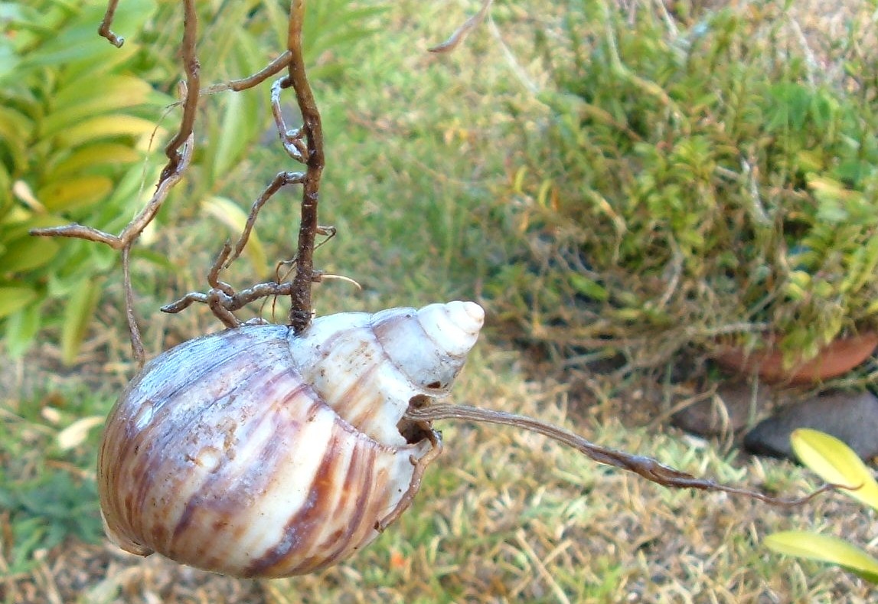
Measure how far the narrow pointed leaf near (106, 129) and the snail shell near (279, 439) are from each other. Report lengths in meters. Just the number.

0.319

0.1 meters of clearance, enough for the snail shell?

yes

Estimate the physical length of the snail shell from the picture. Report lengths in meters. Just the number.

0.077

Which object has the greater depth, the snail shell or the narrow pointed leaf near (106, 129)?

narrow pointed leaf

Between the elongated green leaf near (94, 101) and the small twig near (598, 452), which is nearer the lens?

small twig

